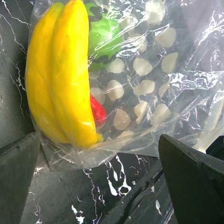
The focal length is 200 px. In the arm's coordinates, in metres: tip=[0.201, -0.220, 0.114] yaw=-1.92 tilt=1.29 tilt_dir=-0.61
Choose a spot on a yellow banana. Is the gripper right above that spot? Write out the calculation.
Yellow banana: at (61, 75)
Spot straight below the gripper: (35, 151)
Error right in the image: about -0.018 m, ignoring height (the point only appears right of the landing spot because of the viewpoint)
Error up in the image: about 0.057 m
Image right, in the arm's axes = (cos(yaw), sin(yaw)) = (cos(-1.92), sin(-1.92)) = (-0.342, -0.940)
Image up, in the arm's axes = (-sin(yaw), cos(yaw)) = (0.940, -0.342)
Move = error right * image right + error up * image up = -0.018 * (-0.342, -0.940) + 0.057 * (0.940, -0.342) = (0.060, -0.003) m
Goal = tip + move = (0.201, -0.220) + (0.060, -0.003) = (0.261, -0.223) m
Length of the move = sqrt(0.060^2 + (-0.003)^2) = 0.060 m
Lined up (within 0.02 m)? 0.060 >= 0.02, so no
